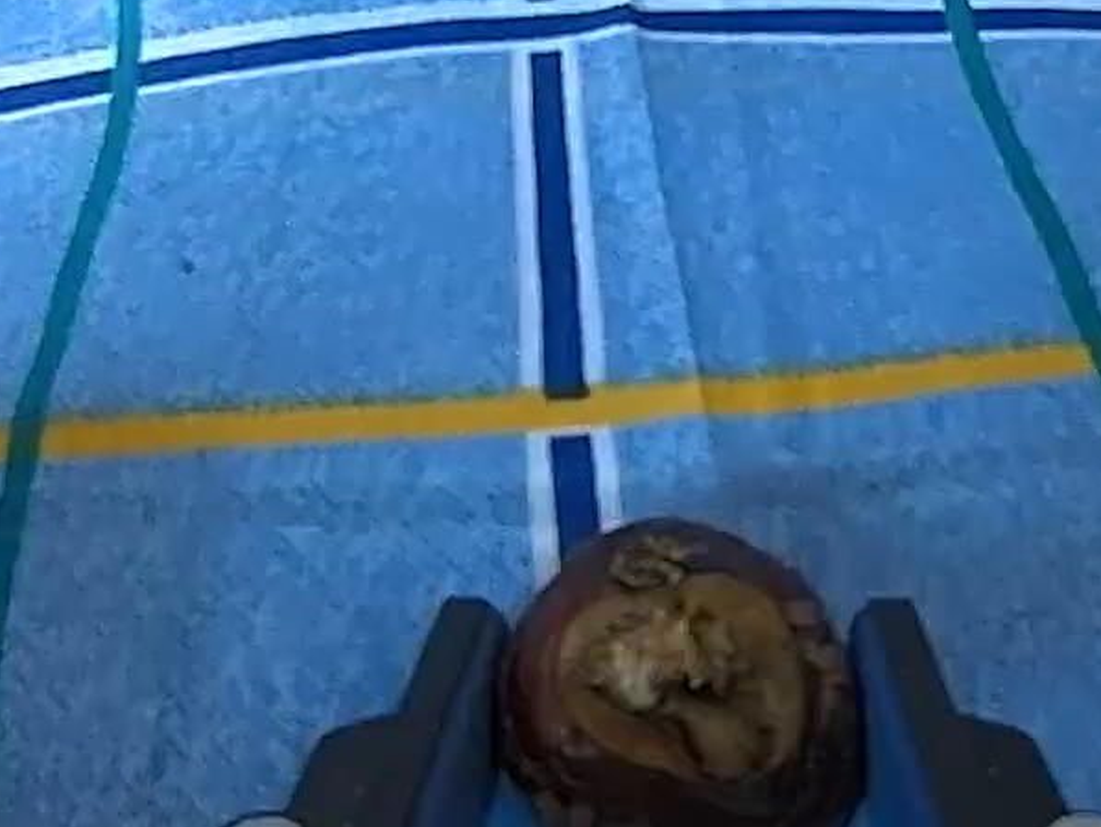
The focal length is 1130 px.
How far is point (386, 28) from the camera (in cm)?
18.9
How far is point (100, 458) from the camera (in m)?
0.138
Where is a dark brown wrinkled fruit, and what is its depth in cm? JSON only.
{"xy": [683, 739], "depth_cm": 10.0}
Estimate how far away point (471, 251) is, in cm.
16.4
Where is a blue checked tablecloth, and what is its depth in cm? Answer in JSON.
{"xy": [710, 194], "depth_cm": 17.4}
